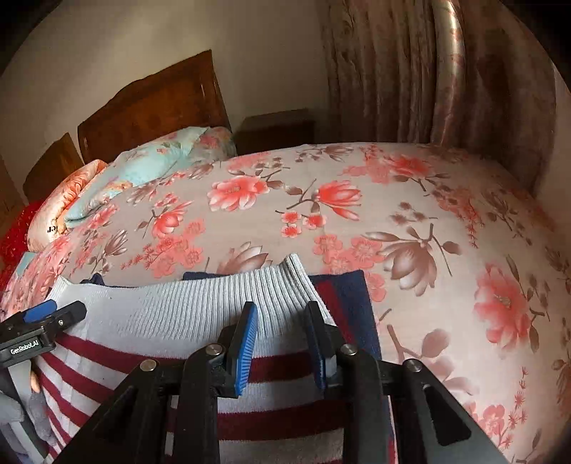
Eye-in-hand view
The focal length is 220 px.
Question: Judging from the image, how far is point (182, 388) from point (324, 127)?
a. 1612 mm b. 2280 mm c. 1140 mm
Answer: a

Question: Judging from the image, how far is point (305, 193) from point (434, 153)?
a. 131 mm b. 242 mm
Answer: b

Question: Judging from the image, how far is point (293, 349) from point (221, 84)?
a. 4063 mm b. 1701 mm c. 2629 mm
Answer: b

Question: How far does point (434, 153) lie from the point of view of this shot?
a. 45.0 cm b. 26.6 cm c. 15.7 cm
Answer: b

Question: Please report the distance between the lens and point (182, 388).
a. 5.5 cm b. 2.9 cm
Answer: a

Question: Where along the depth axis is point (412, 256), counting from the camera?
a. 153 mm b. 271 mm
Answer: a

